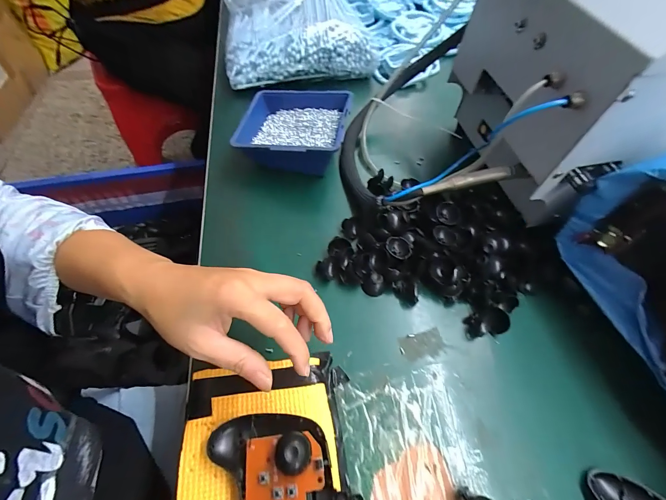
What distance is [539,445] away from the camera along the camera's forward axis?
27.4 cm

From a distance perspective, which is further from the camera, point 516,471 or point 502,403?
point 502,403

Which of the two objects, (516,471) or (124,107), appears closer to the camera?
(516,471)

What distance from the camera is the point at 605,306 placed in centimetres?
31.5

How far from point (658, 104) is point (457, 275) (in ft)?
0.667

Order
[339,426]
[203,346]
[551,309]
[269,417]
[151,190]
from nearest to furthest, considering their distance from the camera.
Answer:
[203,346] → [269,417] → [339,426] → [551,309] → [151,190]

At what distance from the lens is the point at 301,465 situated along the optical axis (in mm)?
216

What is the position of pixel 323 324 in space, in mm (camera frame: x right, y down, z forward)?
(-7, 57, 236)

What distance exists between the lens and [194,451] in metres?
0.244

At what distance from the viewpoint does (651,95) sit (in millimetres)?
228

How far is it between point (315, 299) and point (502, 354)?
0.214 meters

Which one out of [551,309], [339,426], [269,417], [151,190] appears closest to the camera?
[269,417]

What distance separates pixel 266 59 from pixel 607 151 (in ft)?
1.587

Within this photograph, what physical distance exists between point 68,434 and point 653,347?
47.7 centimetres

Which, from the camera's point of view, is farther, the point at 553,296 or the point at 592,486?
the point at 553,296

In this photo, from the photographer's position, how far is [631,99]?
8.98 inches

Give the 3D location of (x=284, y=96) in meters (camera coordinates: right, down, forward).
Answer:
(-0.070, -0.224, 0.450)

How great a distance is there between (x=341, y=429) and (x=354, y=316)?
0.345ft

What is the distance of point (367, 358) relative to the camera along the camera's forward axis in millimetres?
300

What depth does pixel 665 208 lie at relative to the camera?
279mm

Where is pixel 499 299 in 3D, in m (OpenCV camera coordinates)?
(0.179, 0.053, 0.331)

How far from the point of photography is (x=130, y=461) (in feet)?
1.120

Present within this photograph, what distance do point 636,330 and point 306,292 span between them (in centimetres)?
32.6
